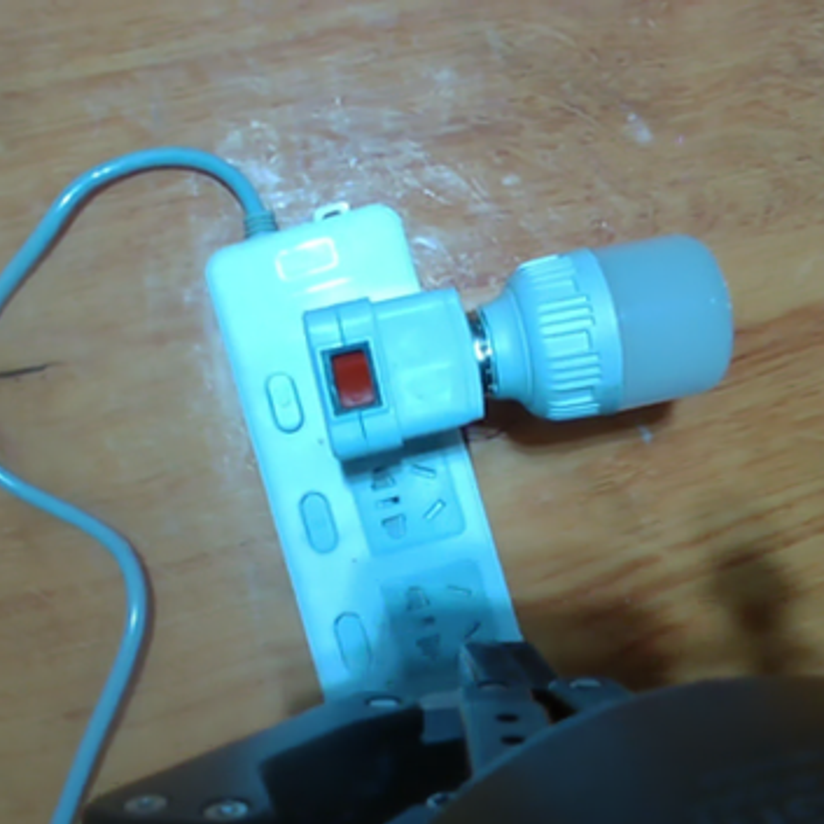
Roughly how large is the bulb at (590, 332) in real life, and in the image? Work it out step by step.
Actual span ≈ 7.2 cm
Edge pixels: (473, 352), (729, 309)
Span in pixels = √((729 - 473)² + (352 - 309)²) = 260 px
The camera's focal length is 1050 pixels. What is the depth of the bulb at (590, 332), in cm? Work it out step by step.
Distance = focal length × actual span / span in pixels = 1050 × 7.2 / 260 = 29.1 cm
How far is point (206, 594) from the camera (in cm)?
38.8
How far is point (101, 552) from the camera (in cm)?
39.0
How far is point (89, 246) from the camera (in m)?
0.393
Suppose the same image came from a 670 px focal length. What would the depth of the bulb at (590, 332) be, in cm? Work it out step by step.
Distance = focal length × actual span / span in pixels = 670 × 7.2 / 260 = 18.6 cm
